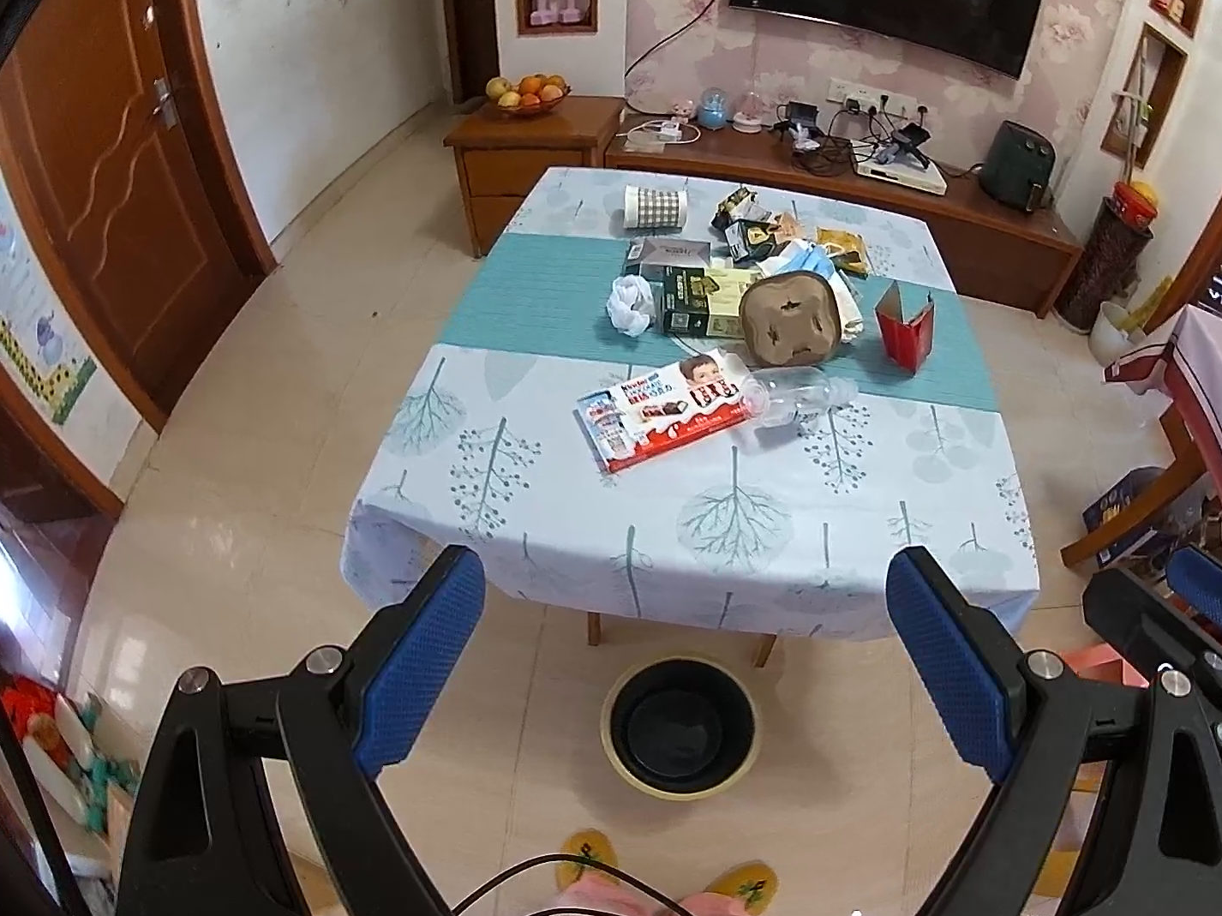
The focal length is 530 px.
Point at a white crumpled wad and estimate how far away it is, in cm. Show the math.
Position in the image: (631, 302)
Opposite edges: (630, 274), (630, 337)
Apparent size = 337 − 274 = 63 px
Physical size ≈ 6.9 cm
Depth = focal length × physical size ÷ apparent size = 530 × 6.9 ÷ 63 = 58.0 cm
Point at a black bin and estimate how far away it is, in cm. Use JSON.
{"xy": [681, 727], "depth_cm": 87.9}
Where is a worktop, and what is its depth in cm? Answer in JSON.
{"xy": [526, 479], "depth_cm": 45.3}
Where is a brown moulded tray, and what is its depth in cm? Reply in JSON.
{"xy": [785, 320], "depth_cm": 49.8}
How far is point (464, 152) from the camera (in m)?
1.390
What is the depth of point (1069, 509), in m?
1.218
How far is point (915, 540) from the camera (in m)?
0.437
